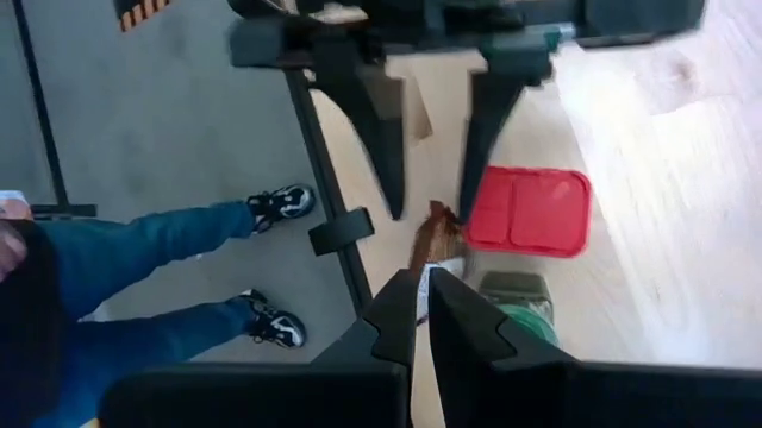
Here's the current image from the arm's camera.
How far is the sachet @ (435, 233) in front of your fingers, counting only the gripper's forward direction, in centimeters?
Approximately 9.0 cm.
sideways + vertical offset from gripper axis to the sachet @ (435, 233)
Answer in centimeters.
You'd move 1.7 cm to the right and 2.3 cm down.
